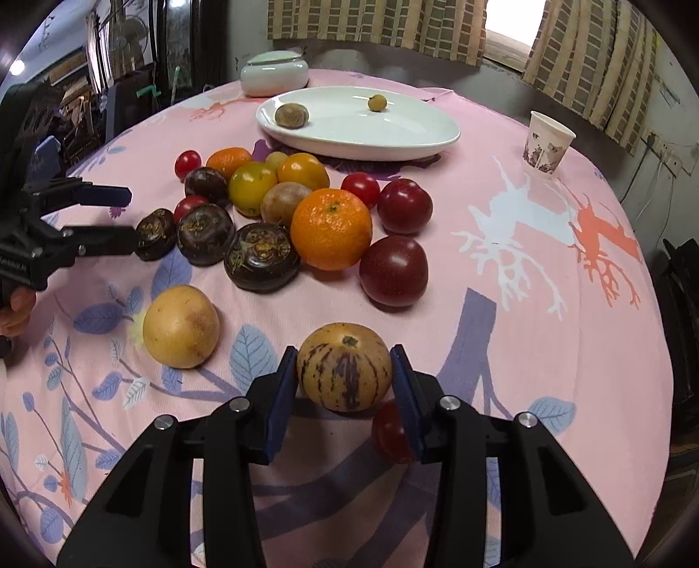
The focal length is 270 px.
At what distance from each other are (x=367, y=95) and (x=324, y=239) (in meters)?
0.36

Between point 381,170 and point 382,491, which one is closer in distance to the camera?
point 382,491

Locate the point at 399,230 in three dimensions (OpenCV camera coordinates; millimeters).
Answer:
(38, -39, 186)

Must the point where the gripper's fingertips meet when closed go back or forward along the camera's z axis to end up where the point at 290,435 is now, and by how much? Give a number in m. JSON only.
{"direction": "back", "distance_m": 0.018}

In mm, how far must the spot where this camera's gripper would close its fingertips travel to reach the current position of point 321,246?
59

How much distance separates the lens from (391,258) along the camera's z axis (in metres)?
0.14

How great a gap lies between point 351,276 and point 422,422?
0.363 ft

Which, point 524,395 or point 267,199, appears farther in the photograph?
point 267,199

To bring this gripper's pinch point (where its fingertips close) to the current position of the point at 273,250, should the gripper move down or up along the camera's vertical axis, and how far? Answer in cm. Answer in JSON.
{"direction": "up", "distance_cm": 5.7}

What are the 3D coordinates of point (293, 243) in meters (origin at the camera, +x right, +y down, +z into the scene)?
(-0.030, -0.024, 0.150)

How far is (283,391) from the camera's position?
8.6cm

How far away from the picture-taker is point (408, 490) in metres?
0.10

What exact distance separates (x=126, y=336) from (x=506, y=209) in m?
0.33

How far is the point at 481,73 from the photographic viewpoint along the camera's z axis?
2.121ft

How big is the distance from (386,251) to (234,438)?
111mm

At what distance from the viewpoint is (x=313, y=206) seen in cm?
13.8

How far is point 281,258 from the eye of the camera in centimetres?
15.0

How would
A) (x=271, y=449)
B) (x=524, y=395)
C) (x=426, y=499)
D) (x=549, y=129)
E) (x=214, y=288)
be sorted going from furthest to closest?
(x=549, y=129) → (x=214, y=288) → (x=524, y=395) → (x=426, y=499) → (x=271, y=449)

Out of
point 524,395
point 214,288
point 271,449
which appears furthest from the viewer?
point 214,288

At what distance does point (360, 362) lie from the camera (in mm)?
99

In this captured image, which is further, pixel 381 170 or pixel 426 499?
pixel 381 170

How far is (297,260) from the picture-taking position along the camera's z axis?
158 mm

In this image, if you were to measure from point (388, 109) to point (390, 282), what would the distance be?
34.0 centimetres

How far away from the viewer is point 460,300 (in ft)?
0.53

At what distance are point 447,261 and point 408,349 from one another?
74 millimetres

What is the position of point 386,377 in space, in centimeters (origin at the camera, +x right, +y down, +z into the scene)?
(1.6, 3.7, 10.2)

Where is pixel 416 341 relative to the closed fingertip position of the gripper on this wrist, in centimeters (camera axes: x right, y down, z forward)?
(3.8, -0.5, 1.6)
